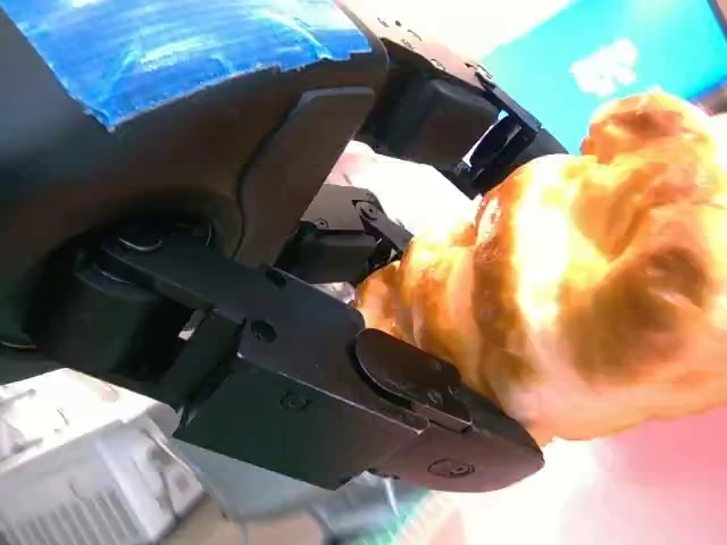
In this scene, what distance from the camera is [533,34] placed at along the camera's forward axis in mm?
1027

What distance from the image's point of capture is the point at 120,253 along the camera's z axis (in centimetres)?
6.7

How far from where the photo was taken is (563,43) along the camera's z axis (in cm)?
101.5

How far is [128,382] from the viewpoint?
0.078 m

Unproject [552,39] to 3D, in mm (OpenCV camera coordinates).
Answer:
(440, -547, 1020)

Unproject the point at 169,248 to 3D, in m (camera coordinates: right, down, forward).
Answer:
(-0.032, -0.005, 0.074)

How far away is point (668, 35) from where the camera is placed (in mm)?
982

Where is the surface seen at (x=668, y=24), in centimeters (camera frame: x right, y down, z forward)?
(68.1, -55.8, 98.1)

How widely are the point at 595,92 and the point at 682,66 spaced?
188 millimetres

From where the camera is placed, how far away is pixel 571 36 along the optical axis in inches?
39.86

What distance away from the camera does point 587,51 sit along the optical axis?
39.67 inches

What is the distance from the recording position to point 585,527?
0.854 feet

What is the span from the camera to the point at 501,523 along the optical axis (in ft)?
0.975
